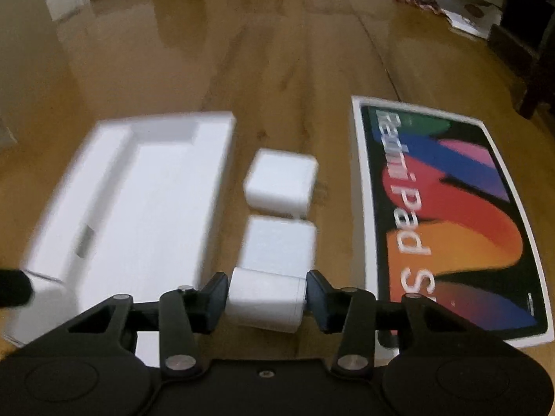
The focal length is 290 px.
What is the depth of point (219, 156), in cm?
24.8
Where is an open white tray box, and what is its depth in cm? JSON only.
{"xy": [132, 207], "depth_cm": 25.8}
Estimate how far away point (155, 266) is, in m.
0.192
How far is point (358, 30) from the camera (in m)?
0.516
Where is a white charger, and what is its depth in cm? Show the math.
Pixel: (281, 184)
Opposite edges: (245, 178), (313, 188)
Size in the image = √((313 − 245)² + (188 − 178)²) = 69 px
Physical size ≈ 5.6 cm
Distance from the camera = focal length × physical size / size in the image = 290 × 5.6 / 69 = 23.5 cm
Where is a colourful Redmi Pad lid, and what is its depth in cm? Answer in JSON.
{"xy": [445, 214], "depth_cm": 19.2}
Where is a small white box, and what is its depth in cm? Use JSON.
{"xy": [276, 249], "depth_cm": 20.1}
